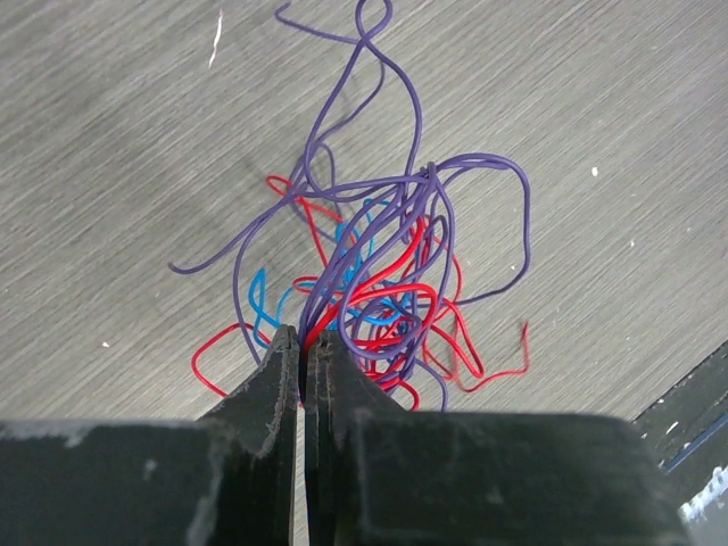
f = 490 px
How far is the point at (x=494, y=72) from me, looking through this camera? 284 mm.
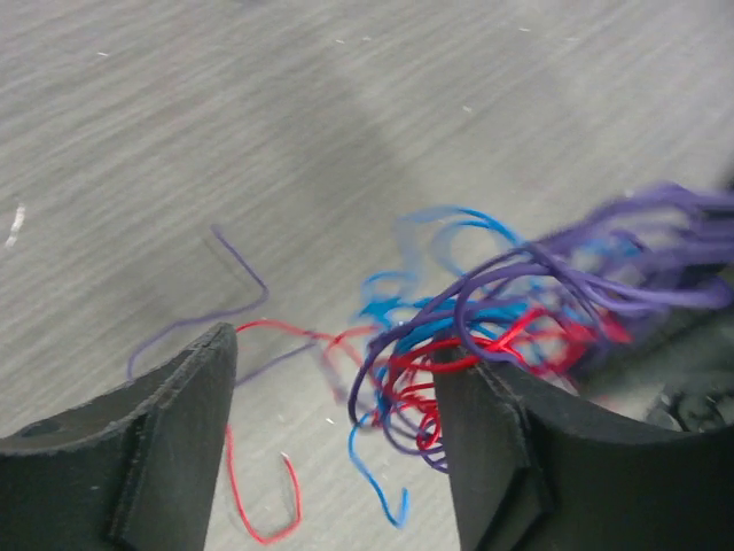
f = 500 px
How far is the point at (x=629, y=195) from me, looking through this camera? 436 mm.
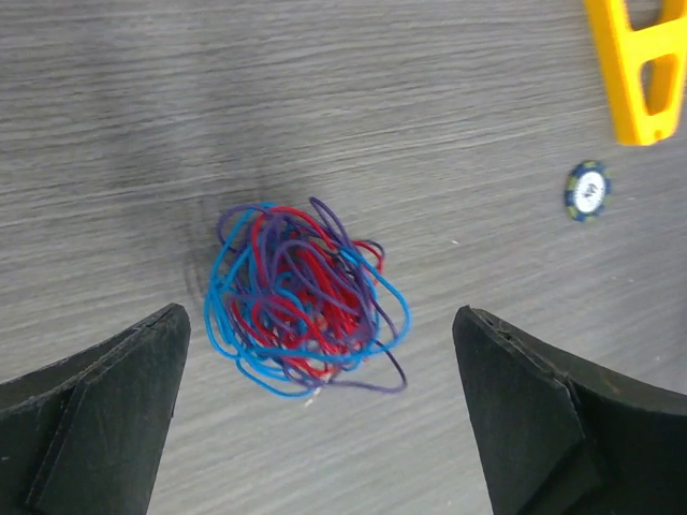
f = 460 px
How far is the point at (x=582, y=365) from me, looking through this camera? 95 mm.
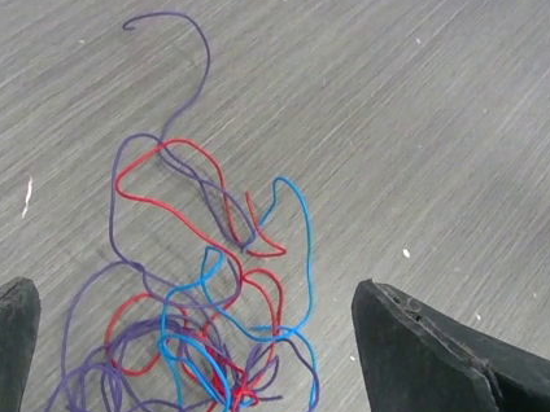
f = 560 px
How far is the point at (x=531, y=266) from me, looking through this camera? 406 mm.
